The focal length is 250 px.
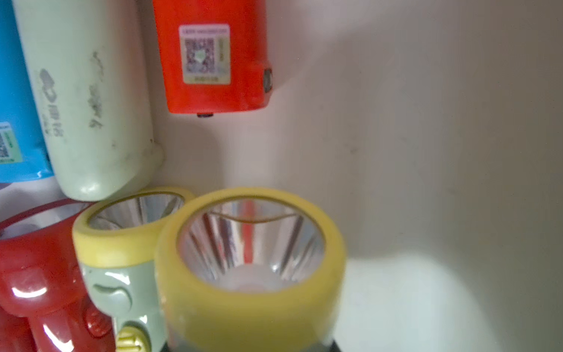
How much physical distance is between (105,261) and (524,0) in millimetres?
151

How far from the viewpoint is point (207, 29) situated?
0.232 ft

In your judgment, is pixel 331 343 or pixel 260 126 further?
pixel 260 126

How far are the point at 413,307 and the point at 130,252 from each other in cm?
11.7

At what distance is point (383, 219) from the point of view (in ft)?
0.36

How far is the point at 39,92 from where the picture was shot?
0.232ft

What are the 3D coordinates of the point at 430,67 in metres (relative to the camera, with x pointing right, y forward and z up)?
(0.050, 0.092, 0.035)

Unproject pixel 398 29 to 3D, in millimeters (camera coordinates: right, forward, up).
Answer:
(39, 90, 47)

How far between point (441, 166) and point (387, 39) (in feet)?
0.16

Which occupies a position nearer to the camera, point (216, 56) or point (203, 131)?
point (216, 56)

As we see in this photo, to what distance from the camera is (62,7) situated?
63 millimetres

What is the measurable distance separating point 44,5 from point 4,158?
0.06 m

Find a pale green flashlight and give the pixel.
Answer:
[250,296]

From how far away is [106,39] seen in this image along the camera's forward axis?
0.07m

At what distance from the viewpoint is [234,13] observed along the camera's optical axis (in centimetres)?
7.0

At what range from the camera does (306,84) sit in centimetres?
9.6

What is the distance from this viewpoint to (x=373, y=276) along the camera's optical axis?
0.12m
